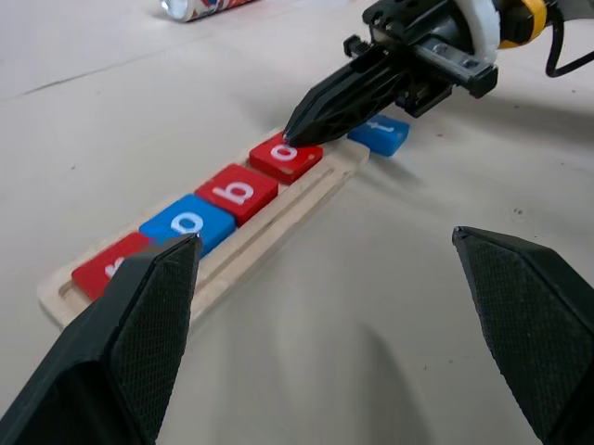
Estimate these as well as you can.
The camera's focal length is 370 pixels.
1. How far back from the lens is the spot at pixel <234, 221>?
Estimated at 17.7 centimeters.
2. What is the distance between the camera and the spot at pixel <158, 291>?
I'd estimate 7.4 centimeters.
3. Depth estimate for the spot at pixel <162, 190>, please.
20.1 centimeters, roughly.
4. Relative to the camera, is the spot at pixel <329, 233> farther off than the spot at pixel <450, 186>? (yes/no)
no
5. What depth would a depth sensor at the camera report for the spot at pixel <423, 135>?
The spot at pixel <423, 135> sits about 24.8 centimeters away.
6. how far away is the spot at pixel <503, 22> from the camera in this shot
The depth is 20.1 centimeters.
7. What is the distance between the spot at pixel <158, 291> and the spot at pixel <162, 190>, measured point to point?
About 13.9 centimeters, straight-line.
